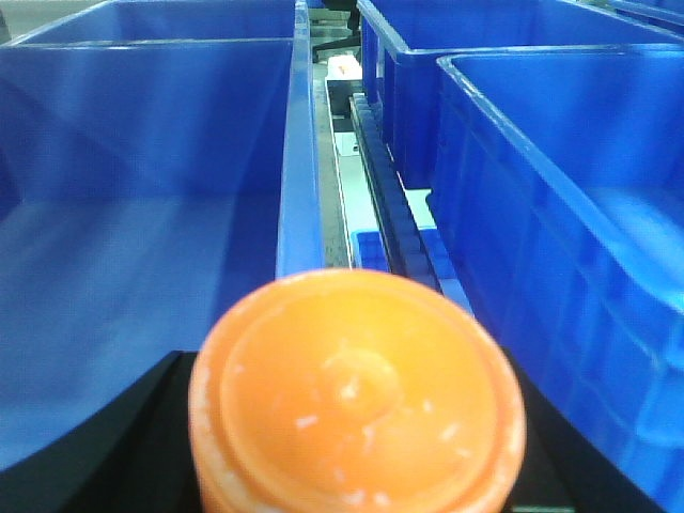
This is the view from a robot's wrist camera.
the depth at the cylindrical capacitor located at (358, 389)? 7.7 centimetres
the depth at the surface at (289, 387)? 7.8 centimetres
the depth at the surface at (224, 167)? 59.7 centimetres
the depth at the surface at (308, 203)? 26.4 centimetres
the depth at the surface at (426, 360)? 8.3 centimetres
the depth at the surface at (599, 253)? 24.0 centimetres
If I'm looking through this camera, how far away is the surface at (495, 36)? 92.2 centimetres
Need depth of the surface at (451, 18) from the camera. 91.1 centimetres
